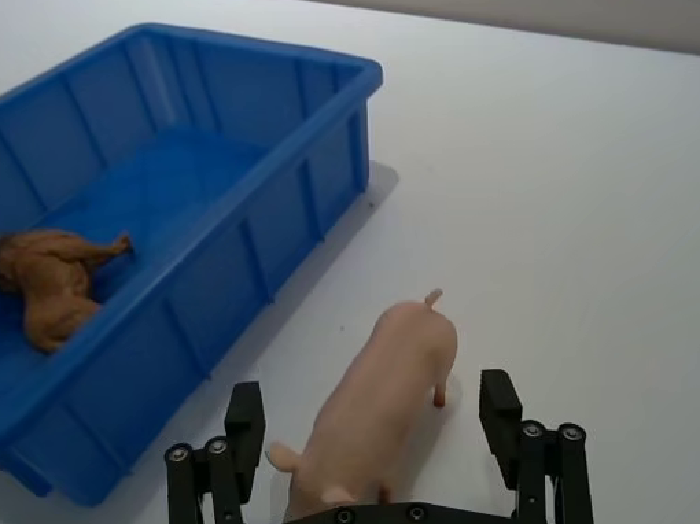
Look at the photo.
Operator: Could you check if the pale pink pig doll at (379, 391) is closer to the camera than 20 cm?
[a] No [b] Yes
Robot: [b]
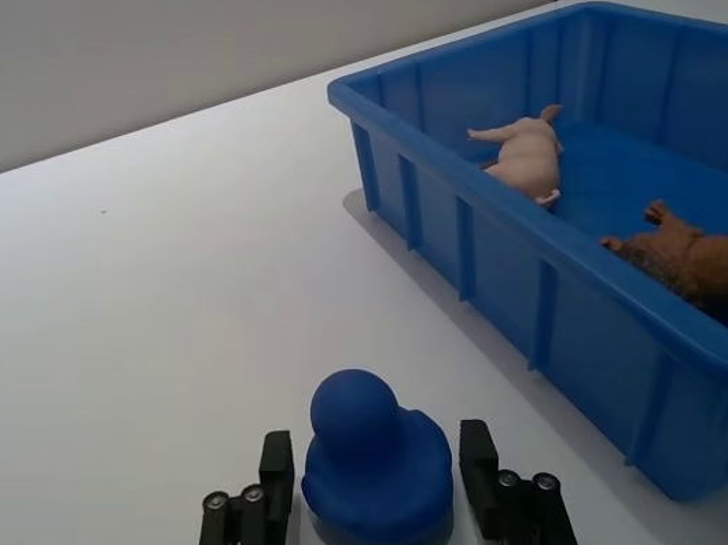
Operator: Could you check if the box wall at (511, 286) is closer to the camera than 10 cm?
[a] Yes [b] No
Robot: [b]
